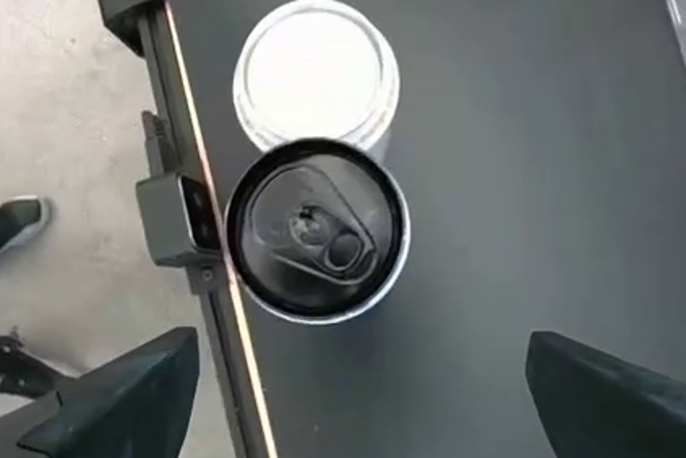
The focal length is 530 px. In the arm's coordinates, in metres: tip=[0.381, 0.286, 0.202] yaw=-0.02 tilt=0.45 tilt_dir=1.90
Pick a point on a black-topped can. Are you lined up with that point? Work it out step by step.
Black-topped can: at (318, 216)
Where the gripper would land: (389, 307)
Gap right in the image ≈ -0.017 m
Gap up in the image ≈ 0.032 m
Image right, in the arm's axes = (cos(yaw), sin(yaw)) = (cos(-0.02), sin(-0.02)) = (1.000, -0.020)
Image up, in the arm's axes = (-sin(yaw), cos(yaw)) = (0.020, 1.000)
Move = gap right × image right + gap up × image up = -0.017 × (1.000, -0.020) + 0.032 × (0.020, 1.000) = (-0.016, 0.032) m
Target = tip + move = (0.381, 0.286) + (-0.016, 0.032) = (0.365, 0.318) m
Distance to move = √((-0.016)² + 0.032²) = 0.036 m
Lined up (within 0.02 m)? 0.036 ≥ 0.02, so no
